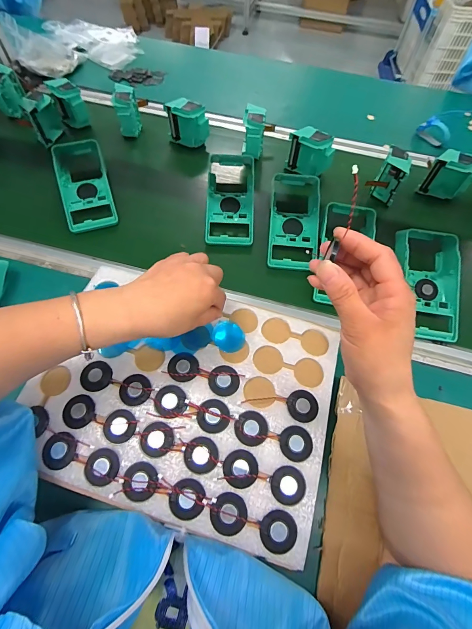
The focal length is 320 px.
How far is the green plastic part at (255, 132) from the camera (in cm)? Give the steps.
Endpoints: (256, 105), (250, 156)
Actual size: about 10.1 cm
Size in the image = sqrt((256 - 250)^2 + (156 - 105)^2) = 51 px
Distance = focal length * actual size / size in the image = 320 * 10.1 / 51 = 63.4 cm
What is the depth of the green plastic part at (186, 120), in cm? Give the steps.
Endpoints: (186, 98), (186, 147)
Actual size: about 10.0 cm
Size in the image = 147 - 98 = 49 px
Distance = focal length * actual size / size in the image = 320 * 10.0 / 49 = 65.3 cm
